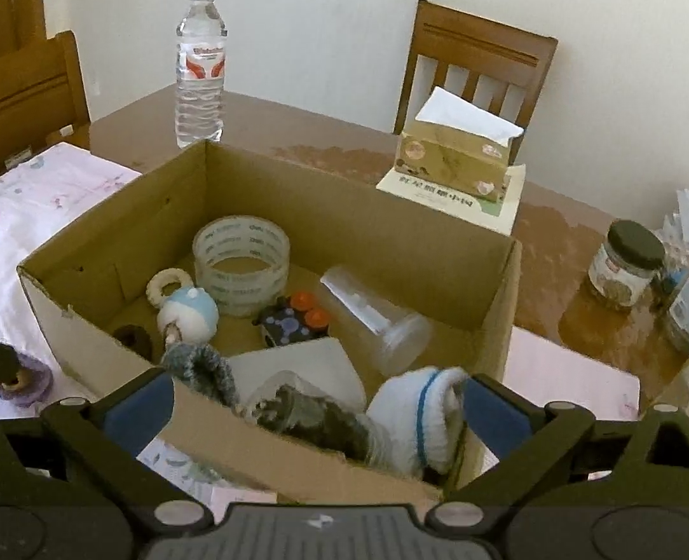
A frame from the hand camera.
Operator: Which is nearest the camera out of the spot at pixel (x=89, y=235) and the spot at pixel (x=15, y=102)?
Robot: the spot at pixel (x=89, y=235)
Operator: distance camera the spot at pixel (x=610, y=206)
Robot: 122.4 centimeters
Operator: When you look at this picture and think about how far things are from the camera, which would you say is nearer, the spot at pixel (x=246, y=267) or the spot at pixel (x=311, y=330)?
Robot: the spot at pixel (x=311, y=330)
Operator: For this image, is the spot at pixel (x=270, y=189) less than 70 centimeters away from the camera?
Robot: yes
